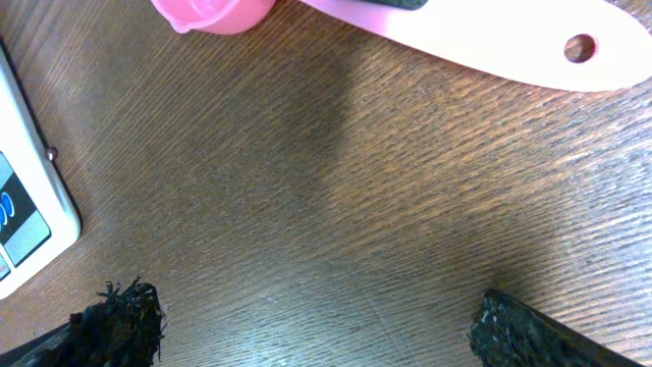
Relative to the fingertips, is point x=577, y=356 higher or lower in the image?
lower
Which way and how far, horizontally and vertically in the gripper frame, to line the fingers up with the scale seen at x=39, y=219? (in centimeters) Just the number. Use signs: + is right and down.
-16.1, 2.4
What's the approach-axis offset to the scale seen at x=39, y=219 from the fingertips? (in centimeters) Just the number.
8.6
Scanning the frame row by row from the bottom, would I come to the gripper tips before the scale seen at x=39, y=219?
yes
